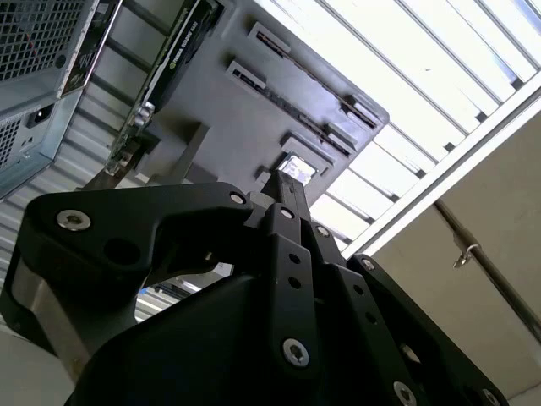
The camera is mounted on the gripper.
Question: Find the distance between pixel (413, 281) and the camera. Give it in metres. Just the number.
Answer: 1.525

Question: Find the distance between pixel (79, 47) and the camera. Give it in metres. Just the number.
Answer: 0.253

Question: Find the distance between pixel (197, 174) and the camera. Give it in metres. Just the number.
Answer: 0.346

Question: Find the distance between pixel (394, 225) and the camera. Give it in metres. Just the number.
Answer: 0.406

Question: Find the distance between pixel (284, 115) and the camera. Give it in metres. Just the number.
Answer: 0.329

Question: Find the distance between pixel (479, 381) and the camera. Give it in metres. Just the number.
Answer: 0.081

